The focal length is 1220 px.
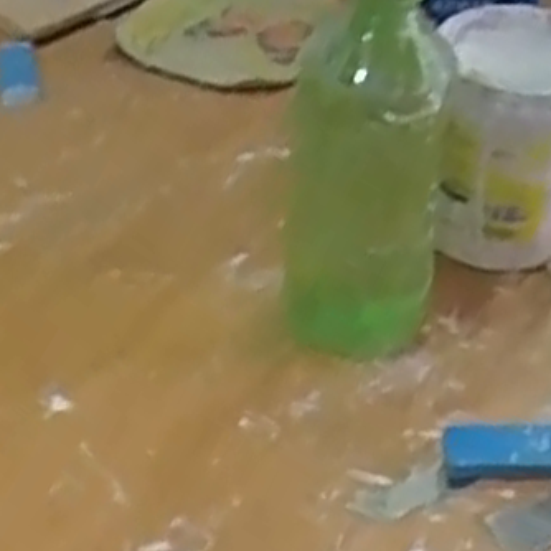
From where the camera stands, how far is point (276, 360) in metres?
0.641

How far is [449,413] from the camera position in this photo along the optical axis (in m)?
0.621

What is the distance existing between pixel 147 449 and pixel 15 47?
0.380 metres

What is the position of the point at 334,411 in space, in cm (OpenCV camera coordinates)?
(2.9, 6.8, 61.6)

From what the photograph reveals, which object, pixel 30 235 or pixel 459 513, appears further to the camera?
pixel 30 235

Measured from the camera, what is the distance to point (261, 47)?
2.906 feet

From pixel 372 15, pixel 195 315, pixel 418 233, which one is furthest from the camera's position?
pixel 195 315

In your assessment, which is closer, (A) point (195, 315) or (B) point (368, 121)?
(B) point (368, 121)

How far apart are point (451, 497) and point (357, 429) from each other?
0.059 meters

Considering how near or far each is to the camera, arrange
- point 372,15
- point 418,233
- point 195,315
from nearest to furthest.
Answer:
point 372,15
point 418,233
point 195,315

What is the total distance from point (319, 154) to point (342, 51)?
49 millimetres

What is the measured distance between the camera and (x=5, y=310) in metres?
0.656

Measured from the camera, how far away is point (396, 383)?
630 mm

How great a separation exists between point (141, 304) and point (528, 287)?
0.215m

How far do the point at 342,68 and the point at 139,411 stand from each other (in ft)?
0.642

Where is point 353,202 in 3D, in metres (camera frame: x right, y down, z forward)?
(0.037, -0.035, 0.584)

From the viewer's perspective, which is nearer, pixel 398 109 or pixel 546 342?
pixel 398 109

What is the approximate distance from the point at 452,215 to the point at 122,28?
0.315m

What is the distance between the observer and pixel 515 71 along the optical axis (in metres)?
0.700

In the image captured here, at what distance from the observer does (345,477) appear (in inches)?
23.15

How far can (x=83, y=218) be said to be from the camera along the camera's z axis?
28.49 inches

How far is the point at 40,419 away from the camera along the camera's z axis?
23.72 inches

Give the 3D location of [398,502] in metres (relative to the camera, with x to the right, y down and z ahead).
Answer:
(0.056, 0.104, 0.571)
